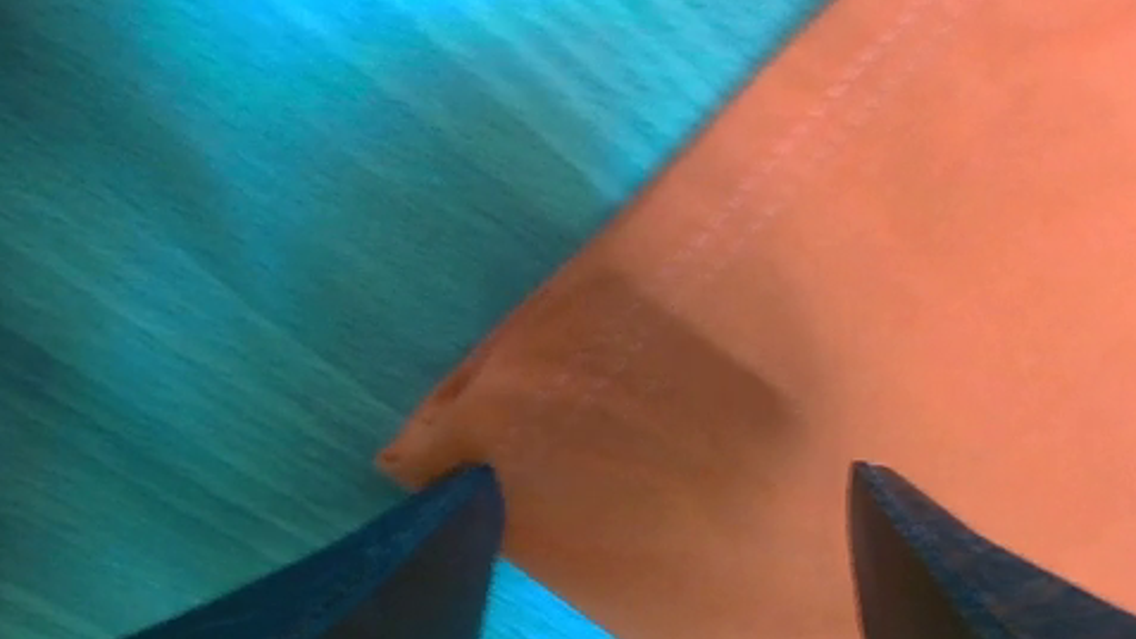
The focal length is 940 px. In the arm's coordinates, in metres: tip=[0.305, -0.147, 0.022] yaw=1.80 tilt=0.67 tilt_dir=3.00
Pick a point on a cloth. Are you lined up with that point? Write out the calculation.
Cloth: at (1072, 234)
Where the gripper would land, going straight down: (653, 462)
Offset right in the picture ≈ 0.078 m
Offset up in the picture ≈ 0.036 m
Picture right, in the arm's axes = (cos(yaw), sin(yaw)) = (cos(1.80), sin(1.80)) = (-0.227, 0.974)
Picture up, in the arm's axes = (-sin(yaw), cos(yaw)) = (-0.974, -0.227)
Move = offset right · picture right + offset up · picture up = 0.078 · (-0.227, 0.974) + 0.036 · (-0.974, -0.227) = (-0.053, 0.068) m
Target = tip + move = (0.305, -0.147) + (-0.053, 0.068) = (0.252, -0.079) m
Distance to move = √((-0.053)² + 0.068²) = 0.086 m
Lined up (within 0.02 m)? 0.086 ≥ 0.02, so no
